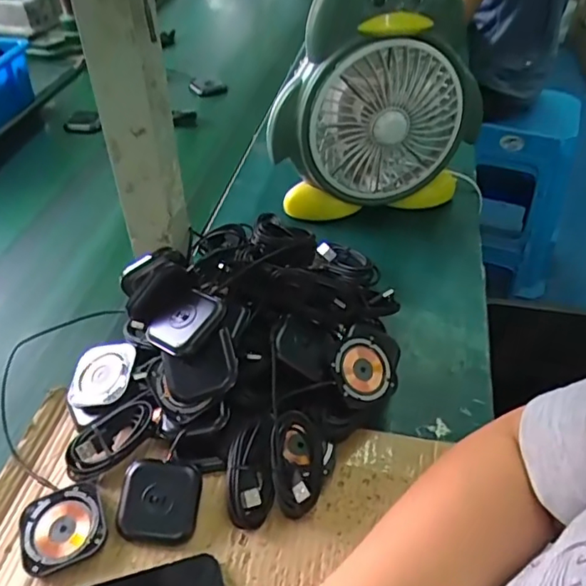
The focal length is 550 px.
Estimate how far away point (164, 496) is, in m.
0.409
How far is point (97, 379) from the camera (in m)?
0.491
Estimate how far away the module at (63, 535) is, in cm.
40.8
